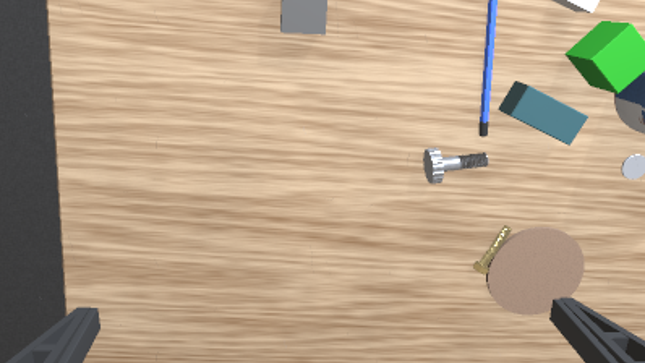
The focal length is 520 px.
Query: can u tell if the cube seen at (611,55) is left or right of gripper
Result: right
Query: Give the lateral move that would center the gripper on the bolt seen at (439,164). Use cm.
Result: 12 right
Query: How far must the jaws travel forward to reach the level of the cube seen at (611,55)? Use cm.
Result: 28
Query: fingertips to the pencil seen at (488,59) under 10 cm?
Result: No.
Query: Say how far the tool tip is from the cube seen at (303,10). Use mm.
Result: 284
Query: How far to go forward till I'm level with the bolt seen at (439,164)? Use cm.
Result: 29
